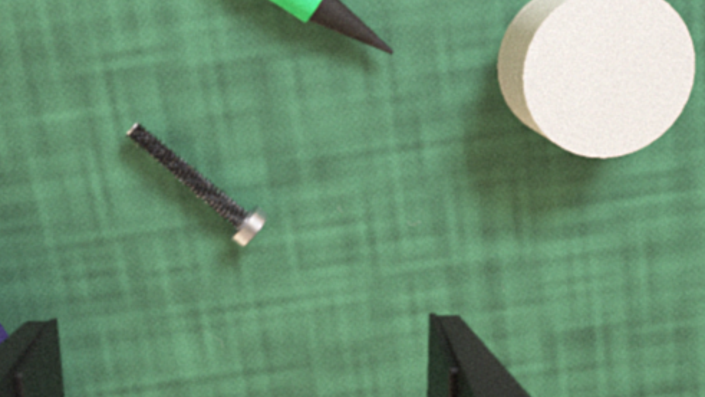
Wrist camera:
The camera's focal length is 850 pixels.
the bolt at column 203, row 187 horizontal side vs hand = left
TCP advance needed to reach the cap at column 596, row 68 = 5.9 centimetres
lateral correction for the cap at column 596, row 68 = right
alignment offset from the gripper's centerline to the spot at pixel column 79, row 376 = left: 5.1 centimetres, down: 4.5 centimetres
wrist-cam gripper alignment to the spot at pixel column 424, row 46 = right: 4.3 centimetres, up: 4.6 centimetres
